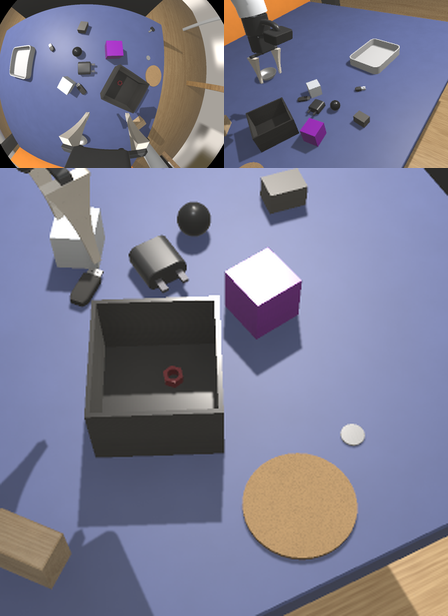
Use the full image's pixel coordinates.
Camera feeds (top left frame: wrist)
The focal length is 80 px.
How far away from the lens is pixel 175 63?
107.0 centimetres

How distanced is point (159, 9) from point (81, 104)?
2072 millimetres

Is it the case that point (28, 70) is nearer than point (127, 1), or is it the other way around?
point (28, 70)

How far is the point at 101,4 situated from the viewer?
0.36 m

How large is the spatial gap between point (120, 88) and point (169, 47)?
1.36 metres

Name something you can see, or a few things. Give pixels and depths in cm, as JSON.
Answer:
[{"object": "plug", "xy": [81, 88], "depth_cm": 25.1}, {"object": "charger", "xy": [85, 68], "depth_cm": 23.1}, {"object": "cube", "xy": [113, 49], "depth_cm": 21.6}, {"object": "ball", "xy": [77, 51], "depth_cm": 21.2}, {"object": "nut", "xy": [118, 82], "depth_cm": 26.9}, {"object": "block", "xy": [66, 85], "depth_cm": 21.0}]

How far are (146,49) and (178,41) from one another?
5.295 feet

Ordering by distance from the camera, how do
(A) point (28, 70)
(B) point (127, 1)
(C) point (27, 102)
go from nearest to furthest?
1. (A) point (28, 70)
2. (C) point (27, 102)
3. (B) point (127, 1)

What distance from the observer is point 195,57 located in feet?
4.14

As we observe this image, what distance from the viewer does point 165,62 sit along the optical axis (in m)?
1.02

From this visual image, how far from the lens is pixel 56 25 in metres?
0.20

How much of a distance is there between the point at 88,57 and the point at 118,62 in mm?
105

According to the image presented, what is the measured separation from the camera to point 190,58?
1.19 metres

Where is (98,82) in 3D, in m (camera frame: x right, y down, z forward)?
(-0.047, -0.007, 0.268)

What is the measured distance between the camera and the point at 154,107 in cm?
33.1

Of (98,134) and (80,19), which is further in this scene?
(98,134)

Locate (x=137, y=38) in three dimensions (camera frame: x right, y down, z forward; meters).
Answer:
(0.107, -0.186, 0.275)

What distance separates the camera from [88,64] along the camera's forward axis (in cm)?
23.2
